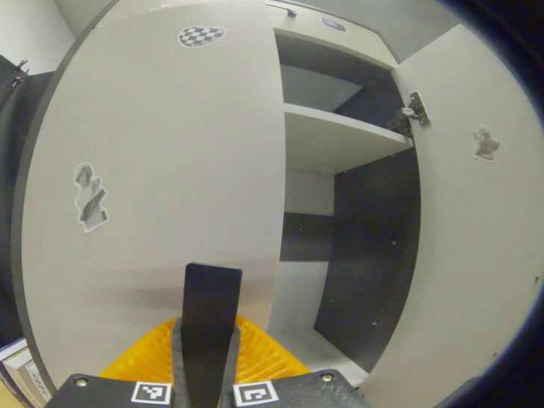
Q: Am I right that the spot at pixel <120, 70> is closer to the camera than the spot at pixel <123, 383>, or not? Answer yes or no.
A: no
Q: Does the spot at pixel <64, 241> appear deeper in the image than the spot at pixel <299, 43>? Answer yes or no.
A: no
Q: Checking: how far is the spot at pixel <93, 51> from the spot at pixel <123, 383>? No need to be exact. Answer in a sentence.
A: distance from the spot at pixel <93, 51> to the spot at pixel <123, 383> is roughly 401 millimeters
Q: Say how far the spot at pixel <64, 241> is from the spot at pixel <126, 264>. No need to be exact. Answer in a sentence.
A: The 3D distance between the spot at pixel <64, 241> and the spot at pixel <126, 264> comes to 74 millimeters.
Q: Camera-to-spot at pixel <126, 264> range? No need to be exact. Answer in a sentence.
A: From the lens, the spot at pixel <126, 264> is about 175 millimeters away.
